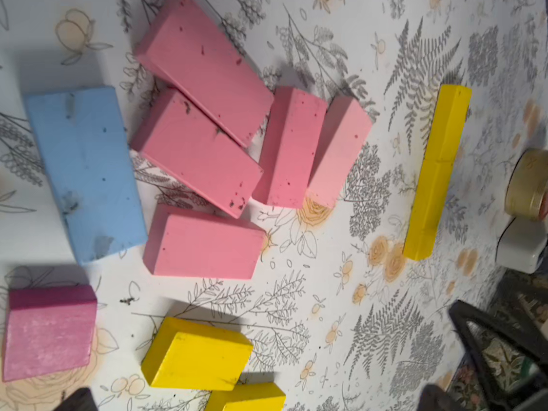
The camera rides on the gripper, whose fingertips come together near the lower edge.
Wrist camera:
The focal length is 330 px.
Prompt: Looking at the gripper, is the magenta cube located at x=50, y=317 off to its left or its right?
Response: left

